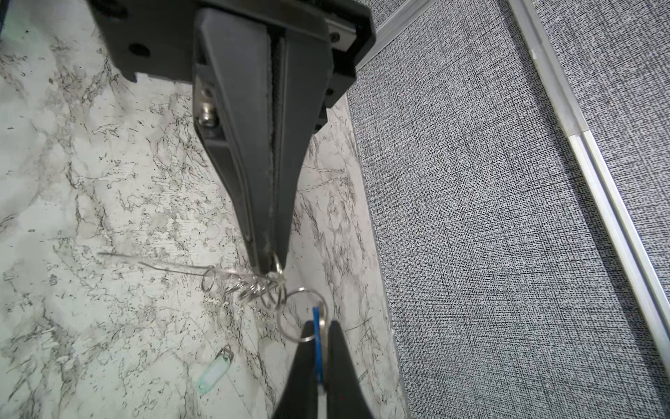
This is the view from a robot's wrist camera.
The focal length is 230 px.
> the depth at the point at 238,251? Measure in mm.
410 mm.
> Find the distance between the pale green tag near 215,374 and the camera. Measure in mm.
338 mm.
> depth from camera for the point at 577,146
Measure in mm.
423 mm.
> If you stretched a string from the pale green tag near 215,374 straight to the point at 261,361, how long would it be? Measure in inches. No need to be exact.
3 in.
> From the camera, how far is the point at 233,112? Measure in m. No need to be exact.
0.07 m.
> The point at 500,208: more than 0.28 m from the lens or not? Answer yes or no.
Yes.
